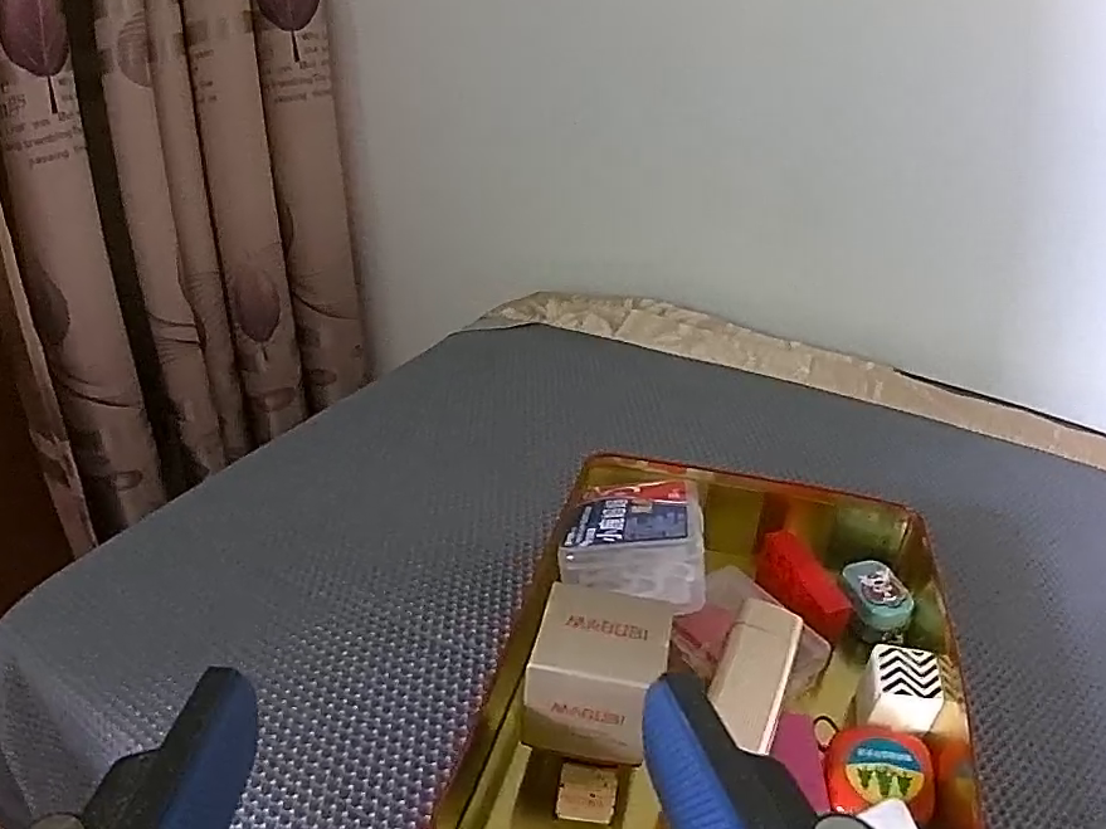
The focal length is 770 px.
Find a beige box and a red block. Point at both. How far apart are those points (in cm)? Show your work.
Beige box: at (603, 645), depth ≈ 26.1 cm
Red block: at (792, 578), depth ≈ 35.2 cm
Difference across the image ≈ 11.6 cm
Depth difference = 35.2 − 26.1 = 9.1 cm
Total distance = √(difference across the image² + depth difference²) = √(11.6² + 9.1²) = 14.7 cm
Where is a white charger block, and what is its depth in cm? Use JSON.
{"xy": [904, 684], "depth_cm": 27.4}
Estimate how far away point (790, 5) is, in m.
0.540
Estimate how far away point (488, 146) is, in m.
0.777
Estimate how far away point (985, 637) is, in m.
0.336
